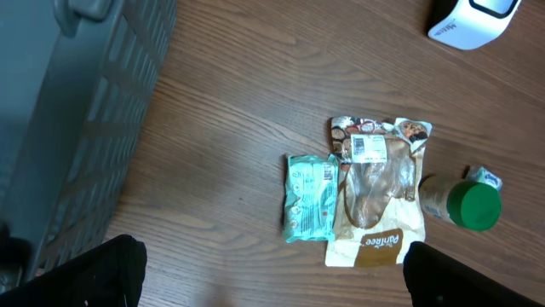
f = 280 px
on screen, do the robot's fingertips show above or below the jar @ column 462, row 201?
below
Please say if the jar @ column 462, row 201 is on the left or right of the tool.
right
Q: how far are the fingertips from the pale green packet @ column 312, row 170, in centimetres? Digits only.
29.2
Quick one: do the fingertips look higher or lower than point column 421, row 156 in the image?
lower
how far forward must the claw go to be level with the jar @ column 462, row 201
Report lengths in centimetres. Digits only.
22.8
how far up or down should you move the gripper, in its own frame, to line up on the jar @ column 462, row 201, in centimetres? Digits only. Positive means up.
-14.3
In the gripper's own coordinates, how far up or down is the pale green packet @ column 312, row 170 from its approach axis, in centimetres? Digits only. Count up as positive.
-11.6
